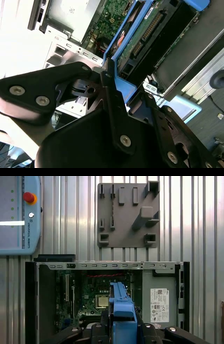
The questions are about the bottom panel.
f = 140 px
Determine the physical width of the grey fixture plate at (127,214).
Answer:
It's about 201 mm across.
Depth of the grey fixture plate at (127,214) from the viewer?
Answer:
463 mm.
